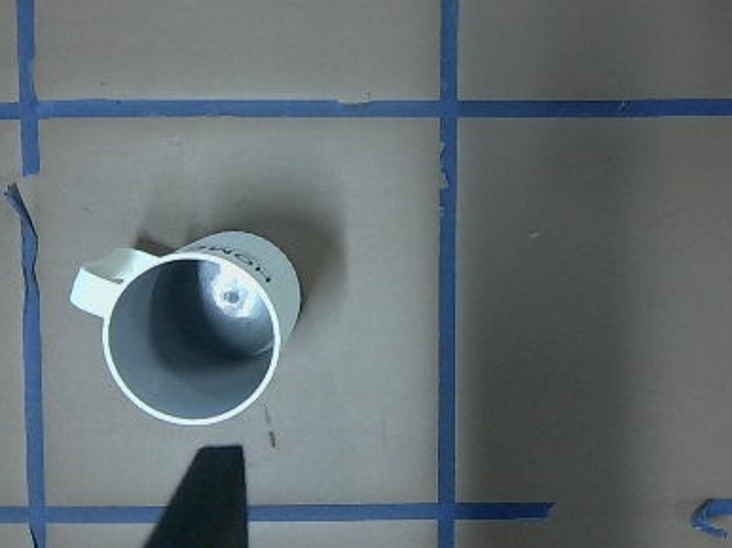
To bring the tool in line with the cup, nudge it left.
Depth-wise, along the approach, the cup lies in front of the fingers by 13.7 inches.
